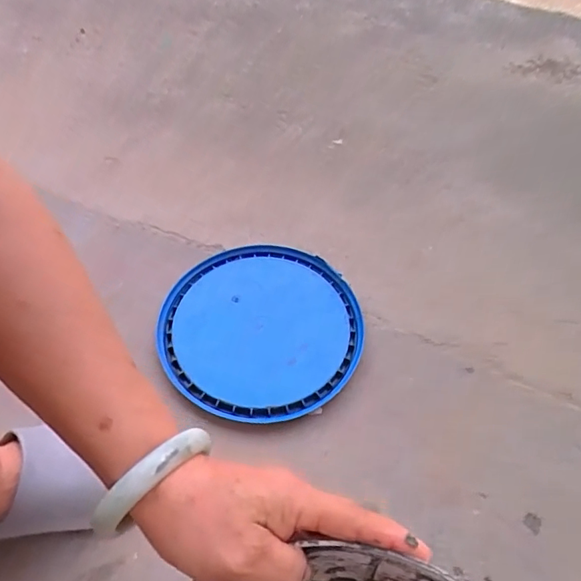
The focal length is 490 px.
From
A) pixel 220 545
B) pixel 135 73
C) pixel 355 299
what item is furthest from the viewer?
pixel 135 73

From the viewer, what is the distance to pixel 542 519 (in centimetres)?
52.3

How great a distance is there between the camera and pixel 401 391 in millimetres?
609

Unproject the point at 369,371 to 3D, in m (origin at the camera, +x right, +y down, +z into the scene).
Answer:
(0.100, 0.102, 0.621)

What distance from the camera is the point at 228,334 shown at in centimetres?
63.6

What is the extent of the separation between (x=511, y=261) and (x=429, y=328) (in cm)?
24.5

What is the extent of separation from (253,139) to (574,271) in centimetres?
66.9

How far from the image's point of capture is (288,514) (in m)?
0.258

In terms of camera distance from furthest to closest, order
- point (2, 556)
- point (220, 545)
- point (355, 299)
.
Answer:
1. point (355, 299)
2. point (2, 556)
3. point (220, 545)

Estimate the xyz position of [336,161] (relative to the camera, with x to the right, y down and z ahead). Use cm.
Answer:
(9.2, -25.9, 99.2)

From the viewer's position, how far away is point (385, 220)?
0.834 meters

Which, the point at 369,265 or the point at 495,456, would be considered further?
the point at 369,265

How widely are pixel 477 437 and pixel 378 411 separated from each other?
4.58 inches

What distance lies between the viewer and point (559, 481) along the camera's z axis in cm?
54.4

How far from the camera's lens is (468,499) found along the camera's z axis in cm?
53.8

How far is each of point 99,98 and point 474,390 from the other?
3.051 ft

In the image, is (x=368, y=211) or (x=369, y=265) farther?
(x=368, y=211)

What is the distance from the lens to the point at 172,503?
0.250 m

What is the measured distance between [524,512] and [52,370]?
50.1 centimetres

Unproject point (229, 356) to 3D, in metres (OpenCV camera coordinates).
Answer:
(-0.076, 0.083, 0.616)

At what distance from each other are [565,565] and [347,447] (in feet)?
0.799

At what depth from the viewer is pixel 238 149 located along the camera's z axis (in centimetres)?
100.2
